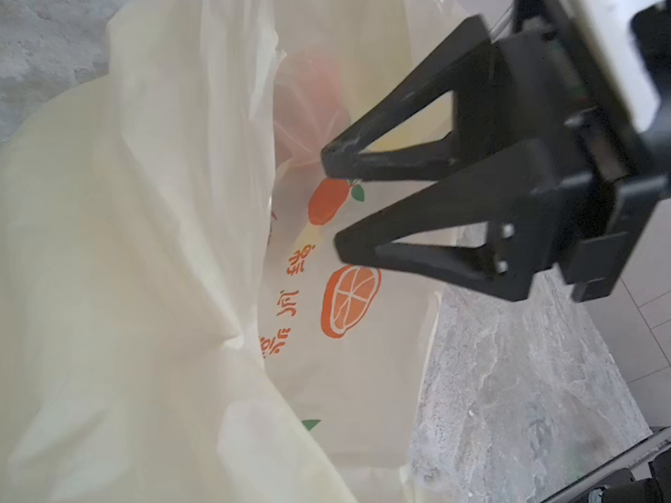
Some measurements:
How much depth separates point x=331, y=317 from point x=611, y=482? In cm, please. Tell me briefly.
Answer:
Roughly 31.9 cm farther from the camera.
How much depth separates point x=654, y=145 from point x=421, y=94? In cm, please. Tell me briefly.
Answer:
Roughly 3.9 cm farther from the camera.
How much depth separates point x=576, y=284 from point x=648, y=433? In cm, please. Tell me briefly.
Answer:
Roughly 52.3 cm farther from the camera.
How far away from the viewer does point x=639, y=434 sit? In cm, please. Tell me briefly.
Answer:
Somewhere near 67.6 cm.
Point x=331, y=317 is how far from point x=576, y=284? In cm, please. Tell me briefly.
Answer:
10.8 cm or so.
